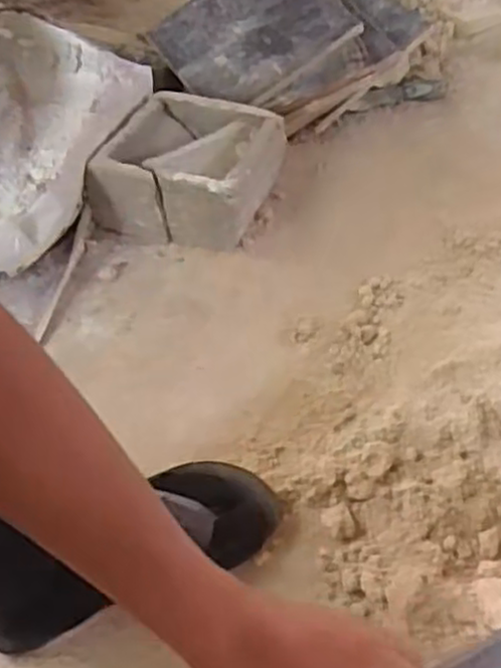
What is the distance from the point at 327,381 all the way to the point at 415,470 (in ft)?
0.460

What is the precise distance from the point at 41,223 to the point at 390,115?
1.935 ft

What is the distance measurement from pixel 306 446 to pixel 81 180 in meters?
0.420

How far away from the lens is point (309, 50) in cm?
101.3

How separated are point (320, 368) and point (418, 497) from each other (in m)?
0.182

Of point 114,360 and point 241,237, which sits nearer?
point 114,360

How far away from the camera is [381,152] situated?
1098mm

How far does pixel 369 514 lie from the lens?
0.719 m

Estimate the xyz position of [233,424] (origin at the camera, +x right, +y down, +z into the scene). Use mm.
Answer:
(-17, 91, 770)

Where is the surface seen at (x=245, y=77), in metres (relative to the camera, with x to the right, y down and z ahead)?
(-0.006, -0.355, 1.016)

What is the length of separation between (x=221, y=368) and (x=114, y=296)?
0.159 metres

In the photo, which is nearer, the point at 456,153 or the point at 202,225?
the point at 202,225

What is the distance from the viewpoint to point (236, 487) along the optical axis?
709mm

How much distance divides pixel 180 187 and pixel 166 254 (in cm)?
9.5

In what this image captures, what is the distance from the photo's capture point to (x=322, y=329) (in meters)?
0.855

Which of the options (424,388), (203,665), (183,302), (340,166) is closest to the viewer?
(203,665)

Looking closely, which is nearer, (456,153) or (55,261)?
(55,261)

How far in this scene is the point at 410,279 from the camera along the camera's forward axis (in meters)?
0.911

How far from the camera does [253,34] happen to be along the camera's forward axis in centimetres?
104.0

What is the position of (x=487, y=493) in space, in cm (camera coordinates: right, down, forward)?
(22.2, 14.8, 71.0)

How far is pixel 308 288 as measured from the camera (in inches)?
35.72

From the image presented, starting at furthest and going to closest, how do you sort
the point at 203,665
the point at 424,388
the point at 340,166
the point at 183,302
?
the point at 340,166, the point at 183,302, the point at 424,388, the point at 203,665

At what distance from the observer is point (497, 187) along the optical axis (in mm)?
1037
